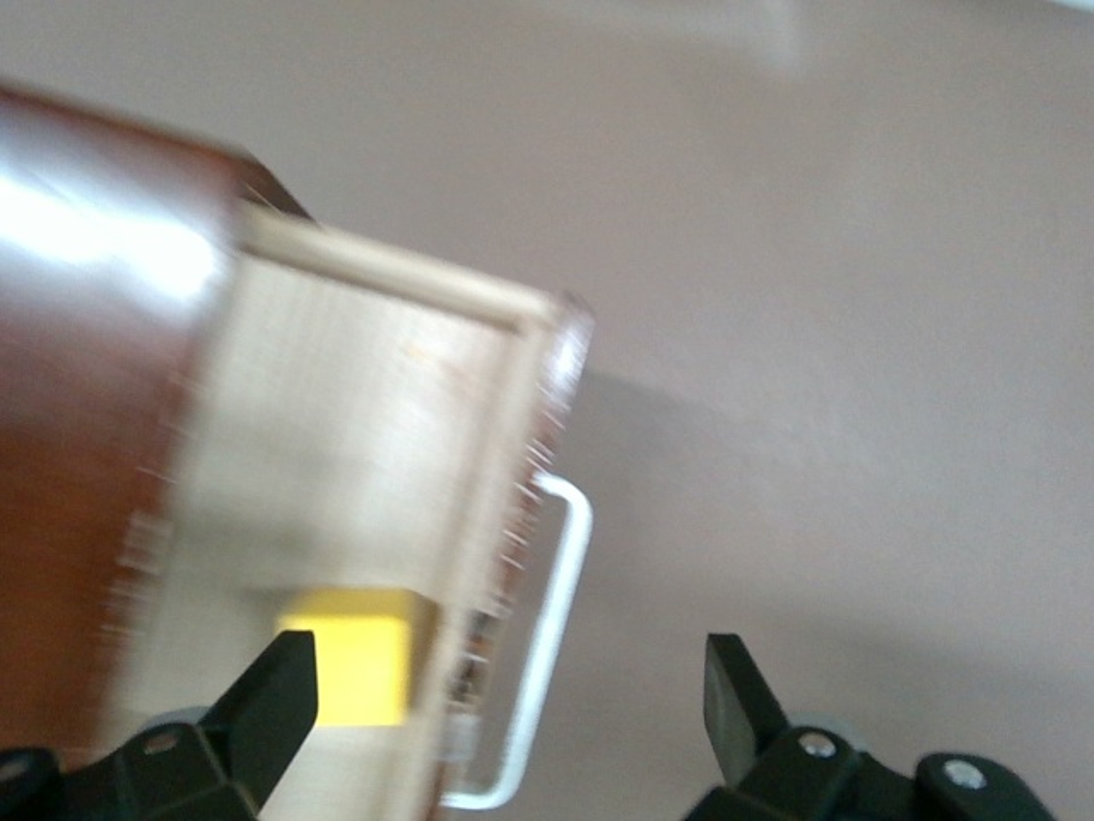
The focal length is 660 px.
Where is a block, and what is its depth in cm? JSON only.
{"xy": [351, 667], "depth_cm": 28.5}
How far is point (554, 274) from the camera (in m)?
0.469
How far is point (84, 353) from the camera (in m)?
0.237
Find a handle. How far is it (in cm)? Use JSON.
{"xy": [556, 635], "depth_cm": 46.7}
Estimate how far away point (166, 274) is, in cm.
24.0
